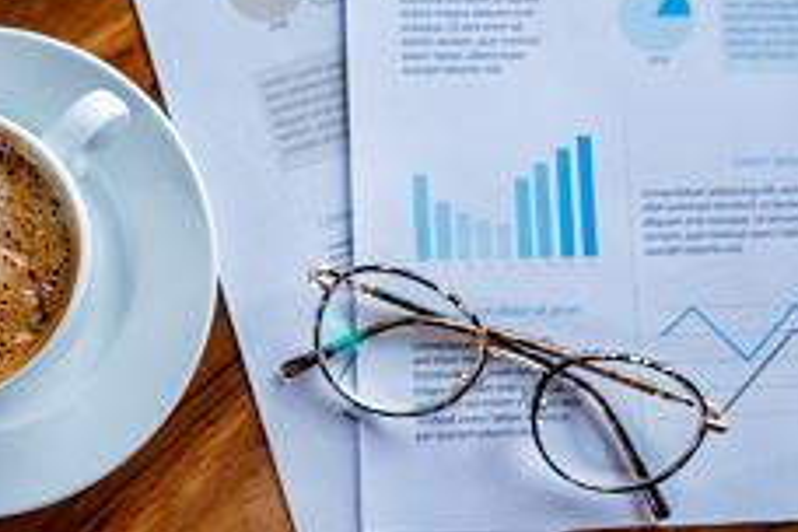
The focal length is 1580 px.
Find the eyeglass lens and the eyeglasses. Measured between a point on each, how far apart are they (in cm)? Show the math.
Eyeglass lens: at (617, 421), depth ≈ 52.8 cm
Eyeglasses: at (453, 355), depth ≈ 52.9 cm
Difference in the image plane ≈ 5.9 cm
Depth difference = 52.9 − 52.8 = 0.1 cm
Straight-line distance = √(difference in the image plane² + depth difference²) = √(5.9² + 0.1²) = 5.9 cm
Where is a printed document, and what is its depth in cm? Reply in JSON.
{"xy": [285, 61], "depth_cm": 52.7}
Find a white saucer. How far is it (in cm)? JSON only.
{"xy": [50, 397], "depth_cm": 49.3}
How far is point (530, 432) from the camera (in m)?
0.53
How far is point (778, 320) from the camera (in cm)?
53.3
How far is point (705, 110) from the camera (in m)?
0.54
